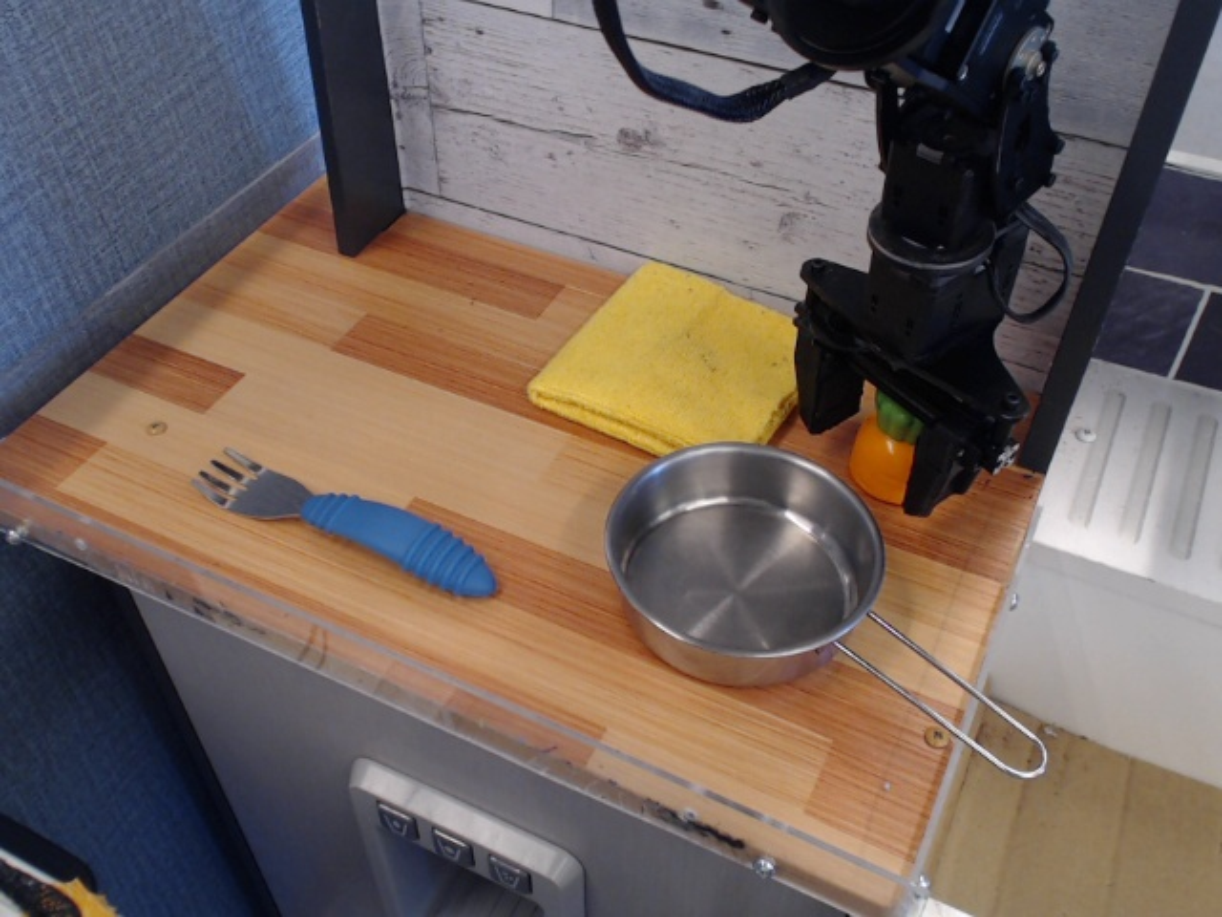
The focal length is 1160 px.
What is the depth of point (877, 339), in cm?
40.5
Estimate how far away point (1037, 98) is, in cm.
33.0
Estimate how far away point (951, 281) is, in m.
0.38
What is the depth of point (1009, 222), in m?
0.38
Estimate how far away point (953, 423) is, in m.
0.40
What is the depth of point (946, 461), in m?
0.40
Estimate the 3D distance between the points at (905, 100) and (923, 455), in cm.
12.1
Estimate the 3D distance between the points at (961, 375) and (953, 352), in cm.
1.2
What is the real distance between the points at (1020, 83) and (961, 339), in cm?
10.7
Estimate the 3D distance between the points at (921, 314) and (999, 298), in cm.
4.0
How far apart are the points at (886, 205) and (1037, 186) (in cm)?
4.7
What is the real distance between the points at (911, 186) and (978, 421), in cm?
8.5
